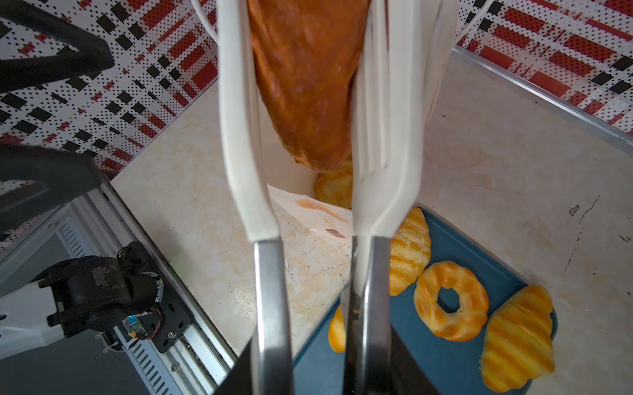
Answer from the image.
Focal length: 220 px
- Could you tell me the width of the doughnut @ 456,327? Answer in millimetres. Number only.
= 101
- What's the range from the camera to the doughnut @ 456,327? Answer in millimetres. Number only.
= 323
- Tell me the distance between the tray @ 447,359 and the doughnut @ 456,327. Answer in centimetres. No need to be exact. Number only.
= 6
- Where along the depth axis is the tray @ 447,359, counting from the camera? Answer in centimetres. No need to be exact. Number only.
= 33
